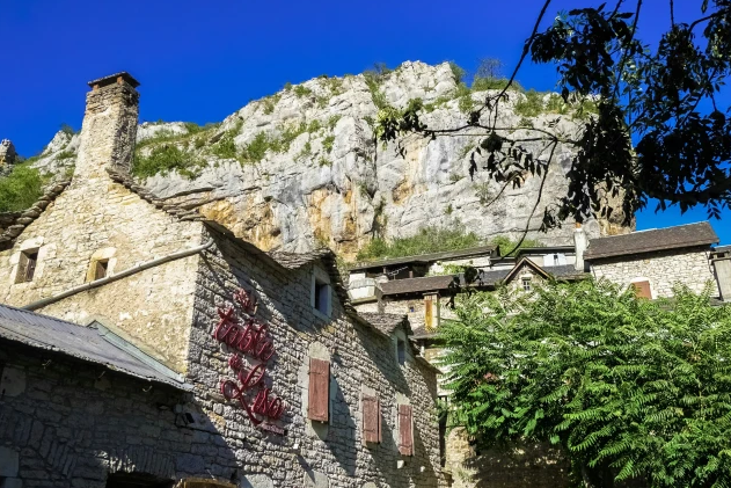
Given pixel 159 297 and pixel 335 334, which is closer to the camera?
pixel 159 297

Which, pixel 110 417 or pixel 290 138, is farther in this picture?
pixel 290 138

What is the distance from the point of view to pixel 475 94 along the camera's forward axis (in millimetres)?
60772

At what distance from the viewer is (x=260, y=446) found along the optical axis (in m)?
10.4

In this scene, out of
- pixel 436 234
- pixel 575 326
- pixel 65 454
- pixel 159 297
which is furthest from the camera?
pixel 436 234

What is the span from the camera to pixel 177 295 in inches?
385

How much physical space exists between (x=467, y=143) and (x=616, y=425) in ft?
139

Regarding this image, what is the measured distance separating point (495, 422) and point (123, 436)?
31.1 feet

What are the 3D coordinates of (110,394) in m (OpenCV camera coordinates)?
(-3.23, 1.92, 8.04)

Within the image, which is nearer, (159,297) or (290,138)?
(159,297)

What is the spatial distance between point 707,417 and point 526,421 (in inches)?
154

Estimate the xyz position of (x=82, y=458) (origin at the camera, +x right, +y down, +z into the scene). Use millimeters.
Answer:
(-3342, 2541, 7504)

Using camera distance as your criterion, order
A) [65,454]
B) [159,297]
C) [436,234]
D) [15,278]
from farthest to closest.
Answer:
[436,234]
[15,278]
[159,297]
[65,454]

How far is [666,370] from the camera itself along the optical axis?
13.5 metres

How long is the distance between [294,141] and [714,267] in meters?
38.7

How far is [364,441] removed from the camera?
546 inches

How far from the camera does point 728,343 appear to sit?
542 inches

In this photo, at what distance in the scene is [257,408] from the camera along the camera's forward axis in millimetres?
10467

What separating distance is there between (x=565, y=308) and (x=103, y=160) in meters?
11.1

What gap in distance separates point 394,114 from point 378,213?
45.9 meters

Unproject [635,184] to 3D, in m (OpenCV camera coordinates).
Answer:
(2.21, -0.48, 4.99)

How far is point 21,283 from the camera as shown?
12135mm

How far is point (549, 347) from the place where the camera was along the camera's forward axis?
14813 millimetres
